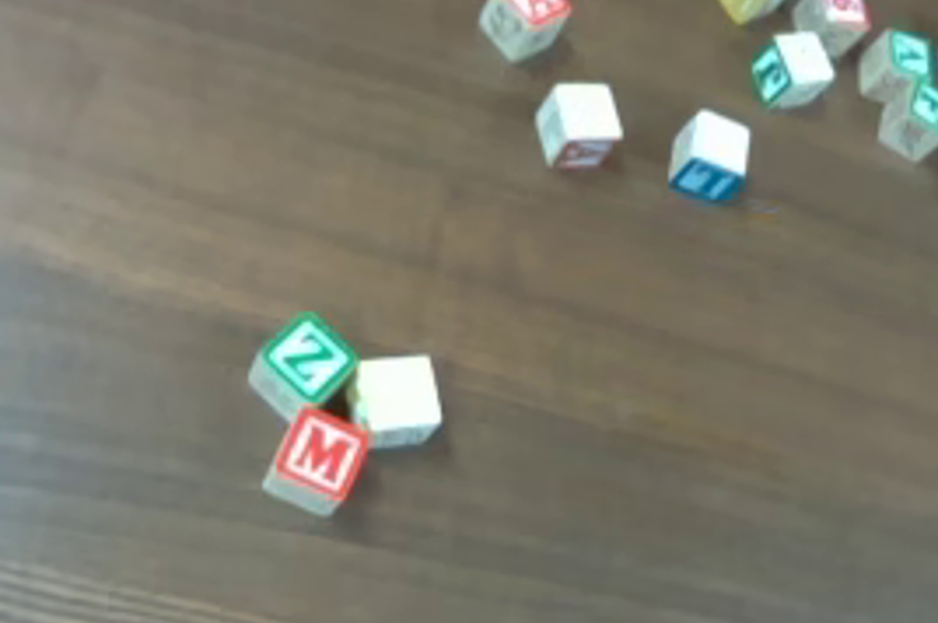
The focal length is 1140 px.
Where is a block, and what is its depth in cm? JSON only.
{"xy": [327, 446], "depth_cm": 44.1}
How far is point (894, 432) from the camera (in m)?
0.587
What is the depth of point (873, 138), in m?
0.655
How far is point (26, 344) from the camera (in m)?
0.440
